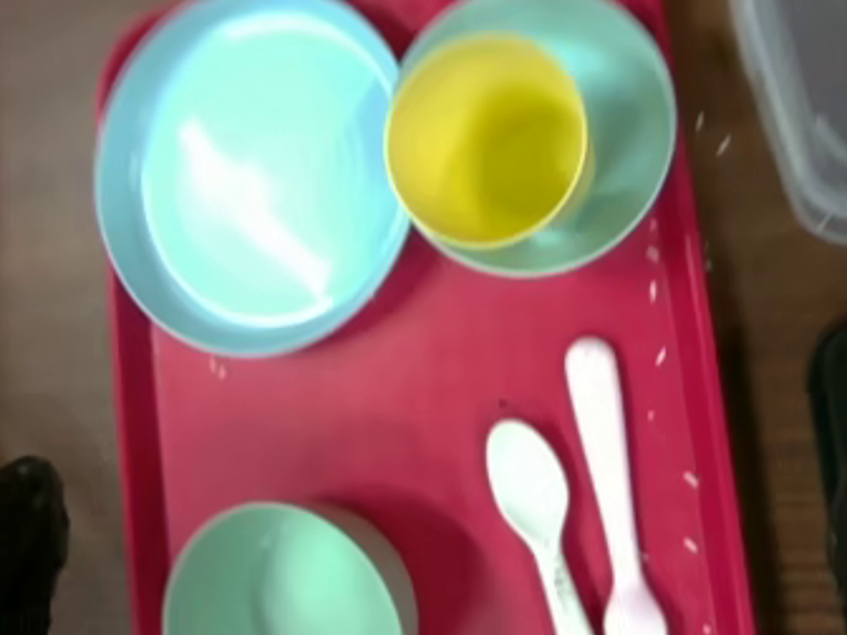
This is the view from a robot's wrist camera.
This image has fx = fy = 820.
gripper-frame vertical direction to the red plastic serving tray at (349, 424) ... down
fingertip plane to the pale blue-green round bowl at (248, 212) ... 31 cm
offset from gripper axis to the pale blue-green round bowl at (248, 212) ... left: 10 cm / down: 11 cm
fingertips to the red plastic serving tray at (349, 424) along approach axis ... 25 cm
